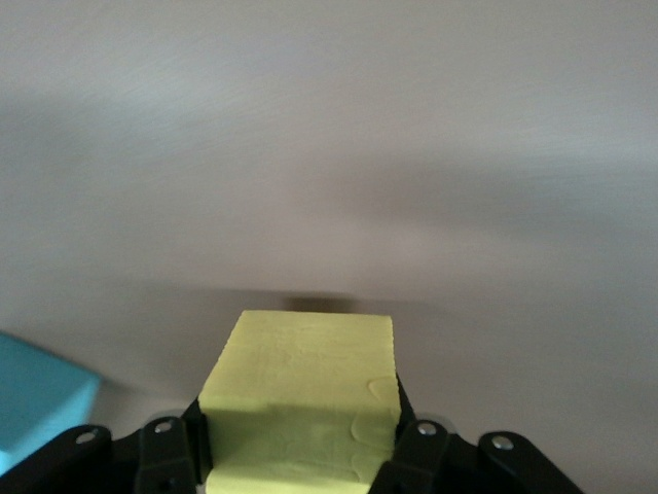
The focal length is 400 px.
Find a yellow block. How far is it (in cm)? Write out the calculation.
Location: (300, 401)
Edge pixels: (199, 402), (398, 402)
Size in the image = 398 − 199 = 199 px
Real size ≈ 5.9 cm
Distance from the camera = focal length × real size / size in the image = 400 × 5.9 / 199 = 11.9 cm
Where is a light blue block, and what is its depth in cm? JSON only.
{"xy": [46, 391], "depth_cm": 19.3}
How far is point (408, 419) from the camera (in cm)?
12.2
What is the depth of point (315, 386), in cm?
11.9
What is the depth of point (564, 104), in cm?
17.2
